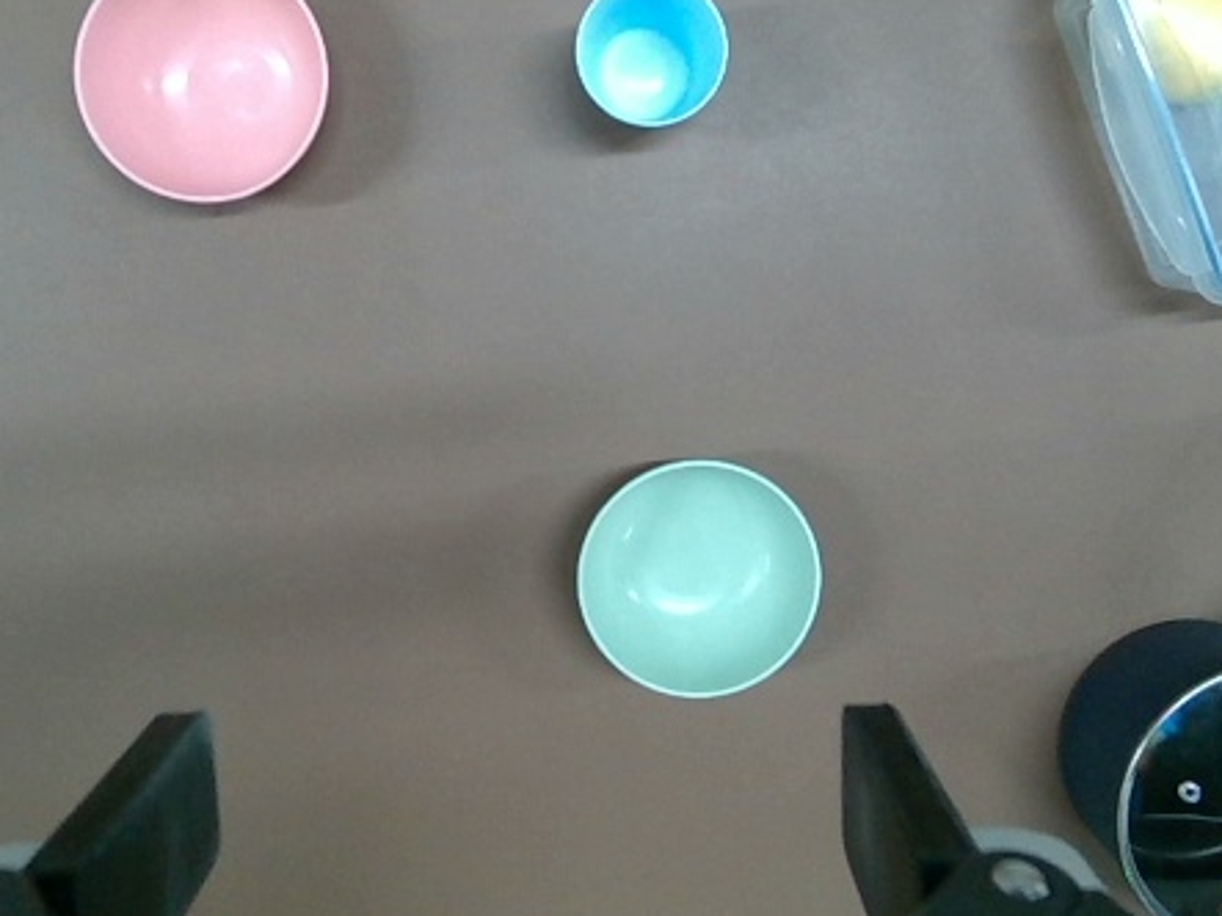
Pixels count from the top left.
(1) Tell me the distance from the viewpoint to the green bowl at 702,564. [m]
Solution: It's about 0.628 m away.
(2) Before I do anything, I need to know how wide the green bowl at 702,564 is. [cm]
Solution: I'd estimate 13.7 cm.
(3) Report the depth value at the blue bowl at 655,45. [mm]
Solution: Maybe 595 mm.
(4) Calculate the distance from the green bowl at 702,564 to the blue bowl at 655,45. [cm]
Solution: My estimate is 29.9 cm.
